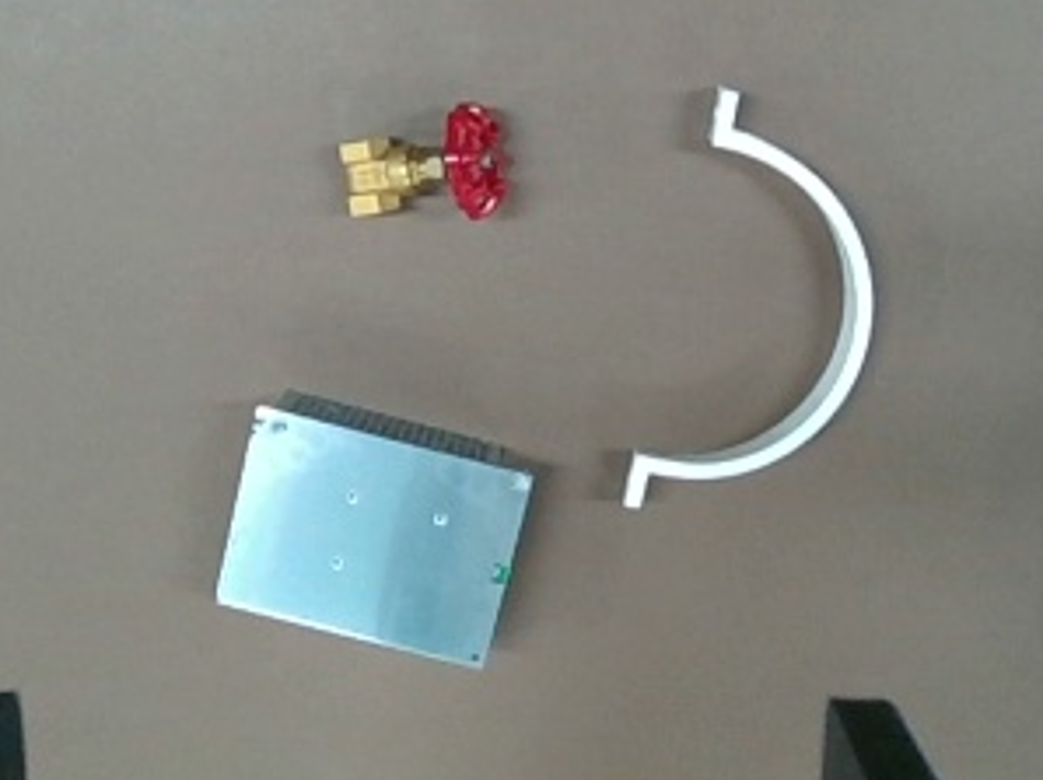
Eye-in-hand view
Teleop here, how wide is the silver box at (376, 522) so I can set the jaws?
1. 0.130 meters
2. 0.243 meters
1
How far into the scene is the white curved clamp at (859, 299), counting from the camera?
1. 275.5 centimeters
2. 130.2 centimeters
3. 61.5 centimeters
3
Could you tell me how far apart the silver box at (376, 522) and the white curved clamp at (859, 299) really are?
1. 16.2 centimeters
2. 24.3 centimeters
2
